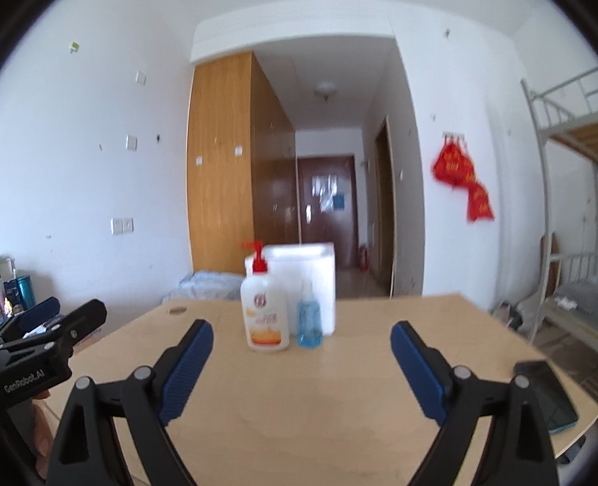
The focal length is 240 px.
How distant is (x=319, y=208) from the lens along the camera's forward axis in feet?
13.841

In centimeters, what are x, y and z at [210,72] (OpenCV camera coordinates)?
(-81.0, -159.0, 170.8)

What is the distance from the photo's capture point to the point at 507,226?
4.705ft

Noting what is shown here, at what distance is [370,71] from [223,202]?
2.049 meters

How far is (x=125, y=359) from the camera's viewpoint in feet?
1.123

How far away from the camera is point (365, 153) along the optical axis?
3.821 meters

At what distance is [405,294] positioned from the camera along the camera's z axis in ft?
6.591

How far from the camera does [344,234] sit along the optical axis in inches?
166.08

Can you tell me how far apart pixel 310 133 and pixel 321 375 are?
4355mm

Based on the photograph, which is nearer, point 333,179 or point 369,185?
point 369,185

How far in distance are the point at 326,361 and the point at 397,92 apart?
2.230 meters

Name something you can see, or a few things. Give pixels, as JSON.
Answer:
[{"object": "dark phone", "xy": [547, 395]}]

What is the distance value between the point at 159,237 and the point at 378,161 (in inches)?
104.90

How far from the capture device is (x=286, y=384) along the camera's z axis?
0.312 metres

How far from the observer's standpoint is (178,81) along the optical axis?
153.2cm

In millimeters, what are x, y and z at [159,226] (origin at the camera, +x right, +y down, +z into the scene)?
(-990, -129, 1503)

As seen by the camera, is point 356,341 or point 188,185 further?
point 188,185

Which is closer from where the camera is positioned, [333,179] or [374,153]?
[374,153]
